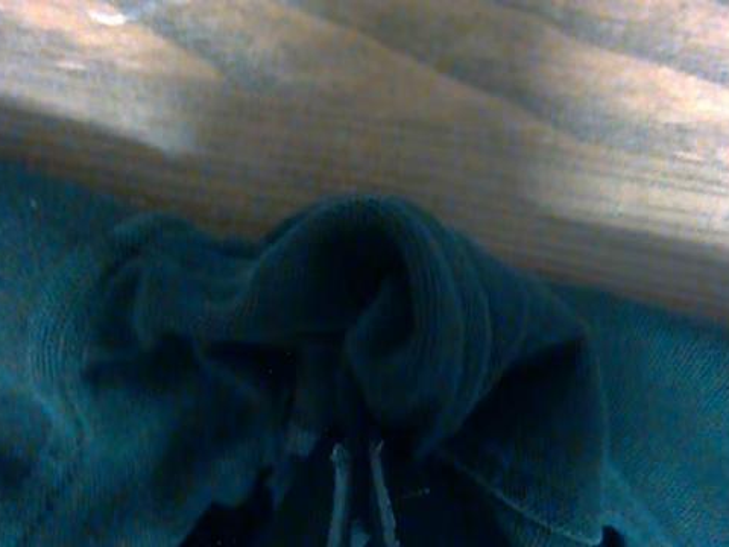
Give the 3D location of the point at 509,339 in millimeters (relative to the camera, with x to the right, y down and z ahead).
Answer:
(31, 14, 105)

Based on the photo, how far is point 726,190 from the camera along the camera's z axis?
11.7 cm

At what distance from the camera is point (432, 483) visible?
6.9 cm

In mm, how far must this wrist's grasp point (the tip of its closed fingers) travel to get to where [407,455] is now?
20

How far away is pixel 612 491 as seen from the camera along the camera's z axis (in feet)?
0.382

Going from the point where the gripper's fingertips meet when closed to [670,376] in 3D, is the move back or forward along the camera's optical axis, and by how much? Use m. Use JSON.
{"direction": "forward", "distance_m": 0.023}

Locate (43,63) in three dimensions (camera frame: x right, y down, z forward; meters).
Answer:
(-0.068, -0.044, 0.102)

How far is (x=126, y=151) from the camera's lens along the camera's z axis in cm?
10.7

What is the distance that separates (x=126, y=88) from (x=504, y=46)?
0.082 metres

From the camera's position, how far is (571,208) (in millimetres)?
116

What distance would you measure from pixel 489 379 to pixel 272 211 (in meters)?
0.060

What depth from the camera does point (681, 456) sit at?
0.391ft

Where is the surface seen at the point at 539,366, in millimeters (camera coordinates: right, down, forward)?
(39, 21, 109)

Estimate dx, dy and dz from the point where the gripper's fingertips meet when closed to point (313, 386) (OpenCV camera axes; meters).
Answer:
(-0.009, -0.009, 0.013)

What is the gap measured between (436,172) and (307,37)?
1.58 inches

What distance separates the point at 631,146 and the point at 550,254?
0.030 m

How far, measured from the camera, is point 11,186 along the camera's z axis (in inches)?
4.04

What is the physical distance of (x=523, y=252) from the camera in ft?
0.385

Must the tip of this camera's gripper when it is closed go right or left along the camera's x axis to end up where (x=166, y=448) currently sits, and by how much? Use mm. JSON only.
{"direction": "left", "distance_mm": 43}

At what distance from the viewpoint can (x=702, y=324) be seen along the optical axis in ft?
0.400

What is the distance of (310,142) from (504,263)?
5.1cm

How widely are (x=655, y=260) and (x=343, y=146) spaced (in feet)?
0.262
